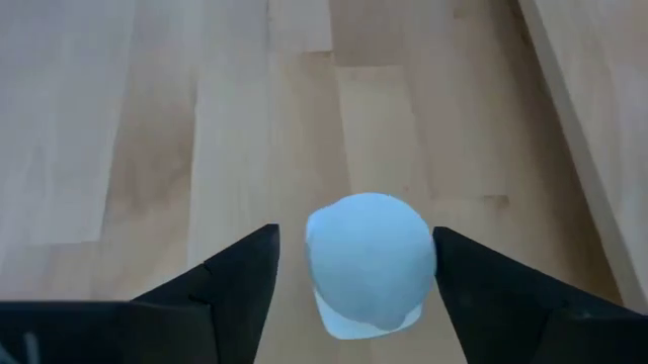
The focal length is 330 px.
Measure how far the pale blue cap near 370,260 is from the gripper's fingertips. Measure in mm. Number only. 11
